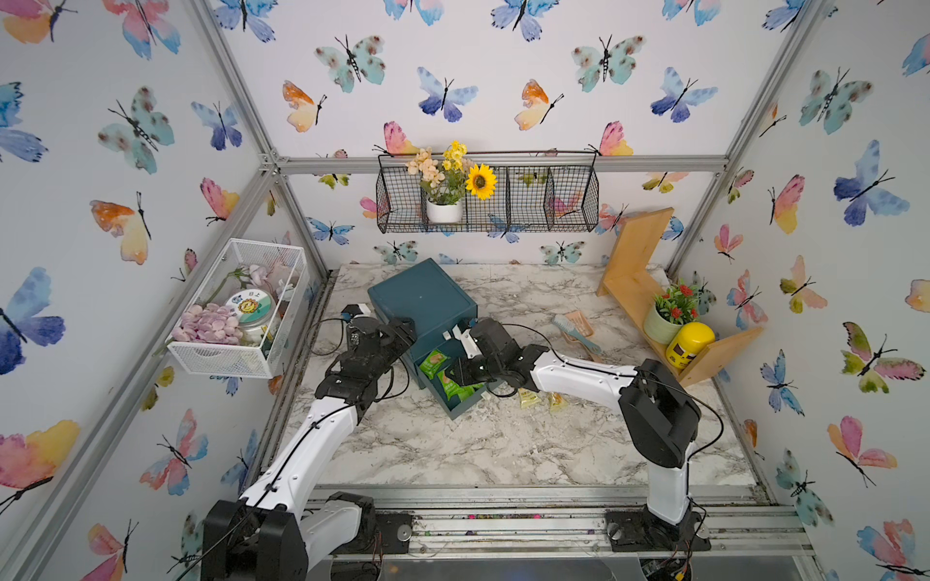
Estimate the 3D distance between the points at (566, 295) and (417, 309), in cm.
53.0
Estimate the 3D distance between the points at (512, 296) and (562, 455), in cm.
49.7
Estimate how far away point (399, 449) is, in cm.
86.4
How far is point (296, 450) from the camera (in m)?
0.478
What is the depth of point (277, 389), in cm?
101.1
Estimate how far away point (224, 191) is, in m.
0.821
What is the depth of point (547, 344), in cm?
104.8
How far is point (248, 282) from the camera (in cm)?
76.9
